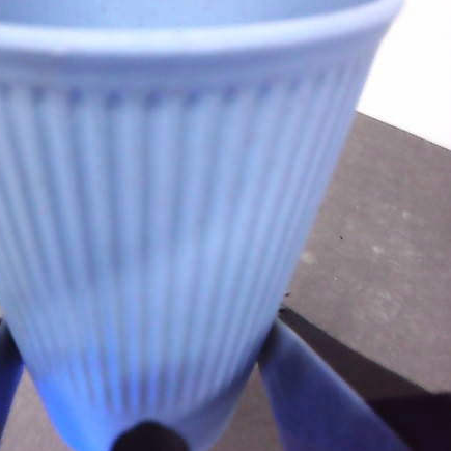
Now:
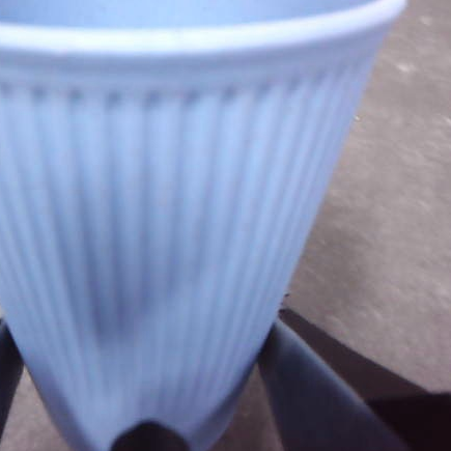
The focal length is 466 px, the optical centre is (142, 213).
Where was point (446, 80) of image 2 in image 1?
[397, 263]
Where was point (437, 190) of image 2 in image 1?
[362, 335]
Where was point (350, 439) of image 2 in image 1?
on the gripper
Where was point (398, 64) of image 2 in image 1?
[373, 244]
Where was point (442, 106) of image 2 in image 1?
[387, 281]
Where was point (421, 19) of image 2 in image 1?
[401, 210]
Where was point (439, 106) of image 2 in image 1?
[385, 281]
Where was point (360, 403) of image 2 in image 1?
on the gripper
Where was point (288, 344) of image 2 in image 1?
on the gripper
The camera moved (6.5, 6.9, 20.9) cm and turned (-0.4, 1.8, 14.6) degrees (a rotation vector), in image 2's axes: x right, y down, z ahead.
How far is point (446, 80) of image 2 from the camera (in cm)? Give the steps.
Match in image 1: (397, 263)
Lens distortion: small
Without the rotation = (397, 263) rotated by (0.4, -1.8, -14.6) degrees = (382, 196)
Parallax in y = 196 - 80 = 116 px
Pixels from centre = 196 - 213 = -17 px
Depth = (focal length * move down - pixels from centre * move ahead) / parallax = (466 * 6.9 - (-17) * 20.9) / 116 = (3215.4 - (-355.3)) / 116 = 3570.7 / 116 = 30.8 cm
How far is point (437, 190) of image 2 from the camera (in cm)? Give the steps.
Match in image 1: (362, 335)
Lens distortion: small
Without the rotation = (362, 335) rotated by (0.4, -1.8, -14.6) degrees = (367, 273)
Parallax in y = 273 - 190 = 83 px
Pixels from centre = 273 - 213 = 60 px
Depth = (focal length * move down - pixels from centre * move ahead) / parallax = (466 * 6.9 - 60 * 20.9) / 83 = (3215.4 - 1254) / 83 = 1961.4 / 83 = 23.6 cm
